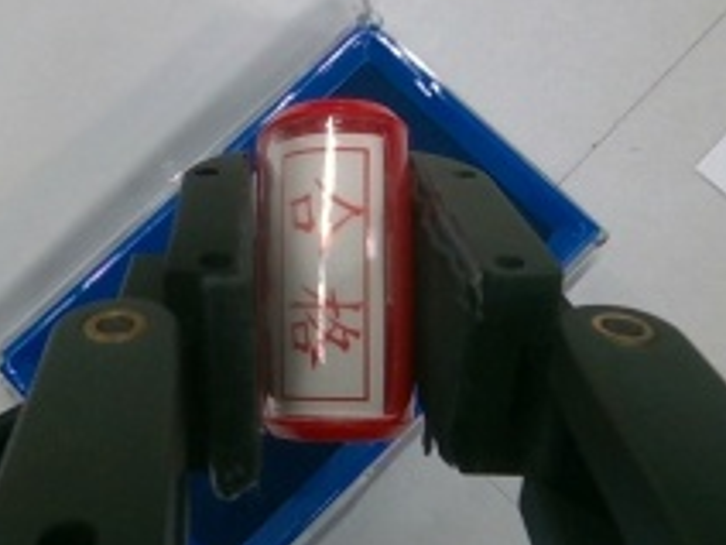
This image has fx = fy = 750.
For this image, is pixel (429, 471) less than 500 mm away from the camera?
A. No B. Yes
B. Yes
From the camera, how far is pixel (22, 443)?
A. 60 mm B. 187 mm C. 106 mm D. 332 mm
A. 60 mm
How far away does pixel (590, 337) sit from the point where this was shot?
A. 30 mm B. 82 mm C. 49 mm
B. 82 mm
